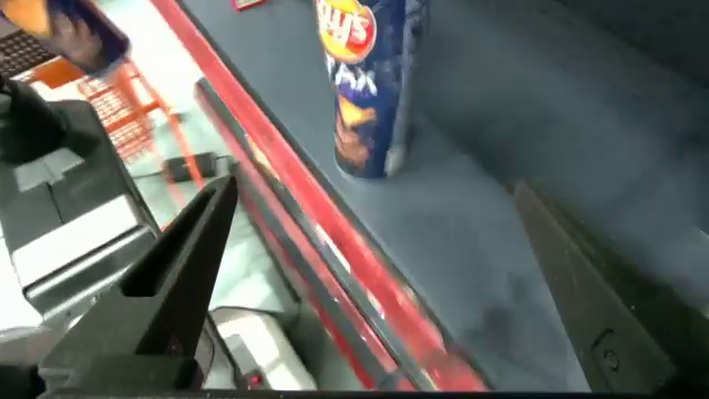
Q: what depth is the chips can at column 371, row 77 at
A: 23.0 cm
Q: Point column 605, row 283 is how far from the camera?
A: 7.9 cm
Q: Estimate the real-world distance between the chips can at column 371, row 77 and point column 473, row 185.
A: 17.5 cm
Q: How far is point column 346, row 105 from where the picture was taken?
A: 26.1 cm
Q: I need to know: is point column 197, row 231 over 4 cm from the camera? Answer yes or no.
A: yes
